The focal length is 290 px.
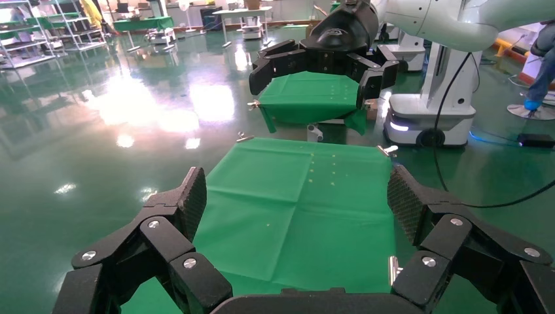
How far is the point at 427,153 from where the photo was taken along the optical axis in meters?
2.009

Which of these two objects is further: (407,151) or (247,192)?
(407,151)

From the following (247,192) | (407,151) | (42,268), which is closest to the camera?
(247,192)

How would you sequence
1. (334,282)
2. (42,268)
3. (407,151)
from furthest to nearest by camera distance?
(407,151), (42,268), (334,282)

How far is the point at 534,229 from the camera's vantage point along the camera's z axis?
1.410m

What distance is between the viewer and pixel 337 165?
96.5 cm

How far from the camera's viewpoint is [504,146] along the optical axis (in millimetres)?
2049

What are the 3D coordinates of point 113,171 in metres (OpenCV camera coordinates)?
(-1.217, 0.078, 2.093)

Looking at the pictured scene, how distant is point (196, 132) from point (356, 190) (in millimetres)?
2018

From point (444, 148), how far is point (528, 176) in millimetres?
499

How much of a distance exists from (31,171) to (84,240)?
100.8cm

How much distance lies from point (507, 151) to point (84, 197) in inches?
114.73

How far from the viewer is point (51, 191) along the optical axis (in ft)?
6.219

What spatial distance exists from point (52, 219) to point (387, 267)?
1907 millimetres

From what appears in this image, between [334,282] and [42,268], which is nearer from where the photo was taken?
[334,282]

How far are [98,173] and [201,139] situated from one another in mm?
816

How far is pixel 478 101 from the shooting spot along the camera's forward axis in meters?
2.765

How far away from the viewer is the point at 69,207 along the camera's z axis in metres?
1.766

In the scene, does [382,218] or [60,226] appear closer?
[382,218]

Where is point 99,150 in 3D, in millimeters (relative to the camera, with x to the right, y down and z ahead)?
(-1476, -86, 2339)

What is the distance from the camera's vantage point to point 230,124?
270.1 cm

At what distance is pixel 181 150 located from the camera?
2.332 meters

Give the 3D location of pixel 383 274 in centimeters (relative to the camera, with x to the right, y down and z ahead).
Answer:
(23.3, 25.3, 62.9)
